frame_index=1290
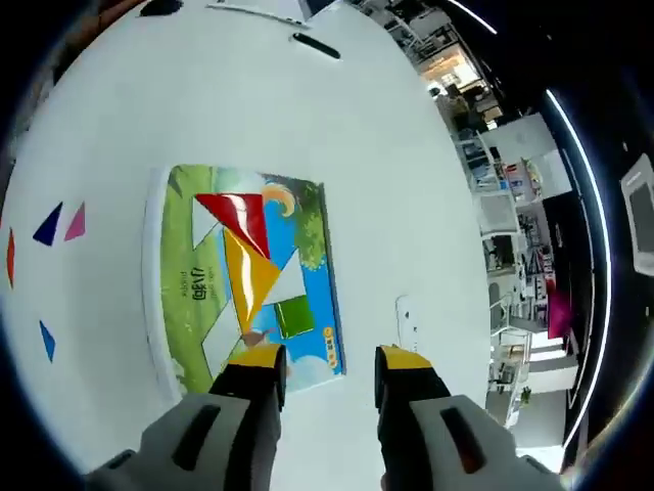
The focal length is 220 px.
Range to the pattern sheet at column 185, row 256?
13.5 cm.
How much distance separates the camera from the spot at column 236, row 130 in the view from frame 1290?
19.7 cm.
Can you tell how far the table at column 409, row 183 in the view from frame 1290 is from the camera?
38.9 cm.
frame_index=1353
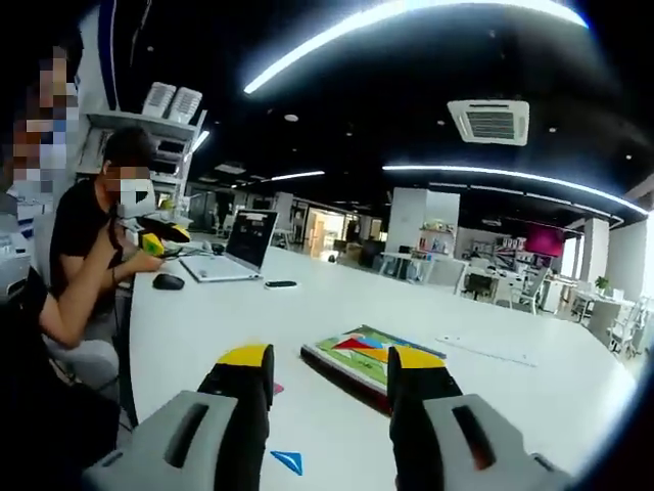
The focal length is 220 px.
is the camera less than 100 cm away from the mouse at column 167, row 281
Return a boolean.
True
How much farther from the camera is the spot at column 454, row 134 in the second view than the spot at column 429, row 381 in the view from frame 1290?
225.9 cm.
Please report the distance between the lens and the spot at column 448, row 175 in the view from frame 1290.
57.0 cm.
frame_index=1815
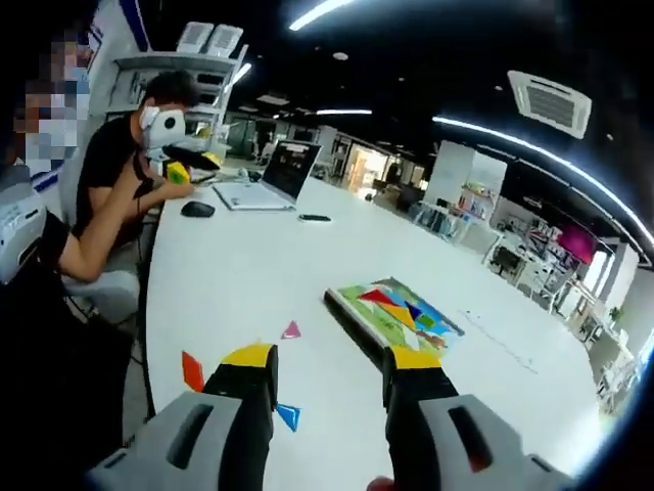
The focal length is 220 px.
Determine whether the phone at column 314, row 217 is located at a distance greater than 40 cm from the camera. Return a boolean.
True
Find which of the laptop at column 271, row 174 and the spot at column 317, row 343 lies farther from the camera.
The laptop at column 271, row 174.
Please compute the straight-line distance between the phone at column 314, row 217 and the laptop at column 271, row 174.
36.4 cm.
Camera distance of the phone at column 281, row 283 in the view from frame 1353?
72.3 cm.
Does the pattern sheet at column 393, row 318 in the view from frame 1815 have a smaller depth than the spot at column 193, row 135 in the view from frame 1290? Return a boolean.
False
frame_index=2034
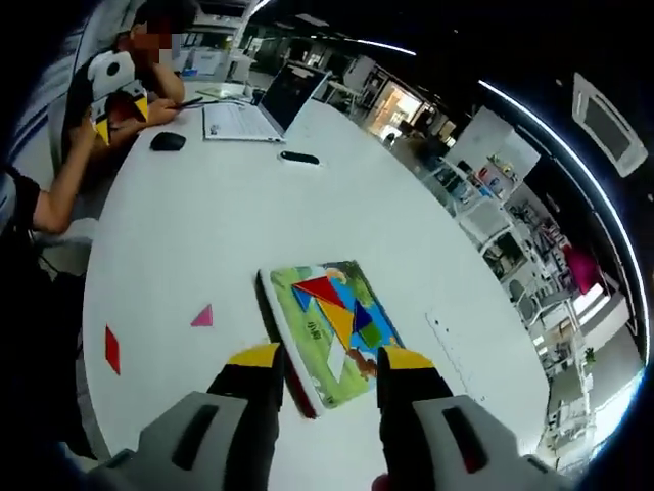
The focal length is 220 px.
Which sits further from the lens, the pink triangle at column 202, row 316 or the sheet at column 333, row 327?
The sheet.
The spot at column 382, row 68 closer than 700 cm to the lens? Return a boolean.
True
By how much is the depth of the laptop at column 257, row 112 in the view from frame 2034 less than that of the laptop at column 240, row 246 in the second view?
19.3 cm.
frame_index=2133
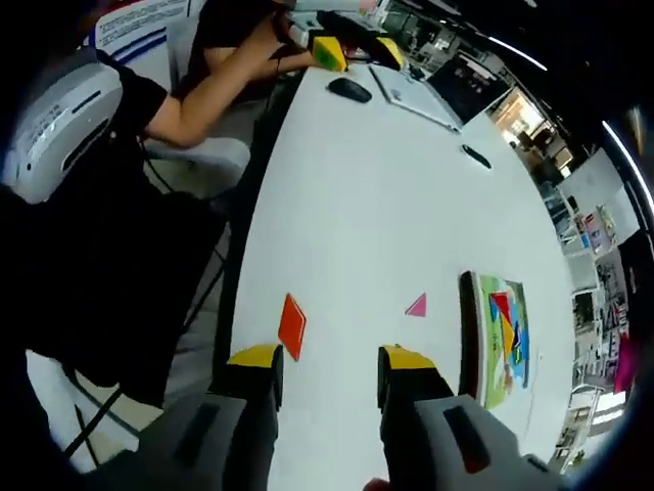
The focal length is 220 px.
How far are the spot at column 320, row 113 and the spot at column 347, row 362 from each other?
38.6 cm.
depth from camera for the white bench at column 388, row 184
29.8 cm.
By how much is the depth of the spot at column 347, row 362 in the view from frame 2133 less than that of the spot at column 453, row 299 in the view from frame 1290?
24.0 cm.
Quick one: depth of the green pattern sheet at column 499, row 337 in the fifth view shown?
21.7 cm.
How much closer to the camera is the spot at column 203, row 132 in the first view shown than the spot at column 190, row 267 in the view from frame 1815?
14.7 cm.
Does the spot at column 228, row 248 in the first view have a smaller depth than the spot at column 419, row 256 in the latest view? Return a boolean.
True
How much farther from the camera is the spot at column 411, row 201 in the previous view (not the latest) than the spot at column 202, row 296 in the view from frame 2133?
54.0 cm.
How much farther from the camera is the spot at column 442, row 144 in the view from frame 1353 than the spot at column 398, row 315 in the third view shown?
238.0 cm.
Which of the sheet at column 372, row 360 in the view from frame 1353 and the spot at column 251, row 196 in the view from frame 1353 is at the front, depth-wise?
The sheet at column 372, row 360 in the view from frame 1353.
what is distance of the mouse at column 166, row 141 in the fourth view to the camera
37.1 cm.
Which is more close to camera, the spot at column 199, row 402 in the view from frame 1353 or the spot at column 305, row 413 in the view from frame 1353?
The spot at column 199, row 402 in the view from frame 1353.
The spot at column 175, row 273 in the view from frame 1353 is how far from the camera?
61.1 cm.
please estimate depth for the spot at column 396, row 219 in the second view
526.9 cm.
